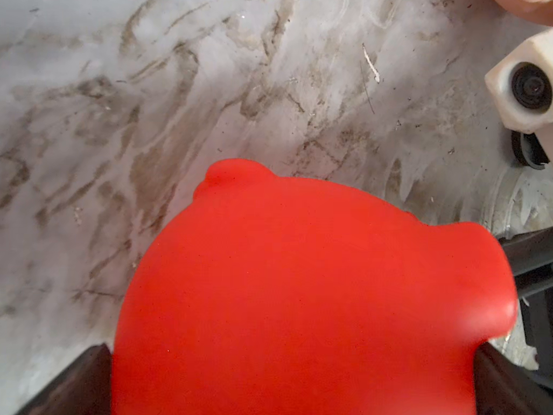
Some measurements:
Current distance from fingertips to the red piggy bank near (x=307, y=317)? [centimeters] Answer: 2.3
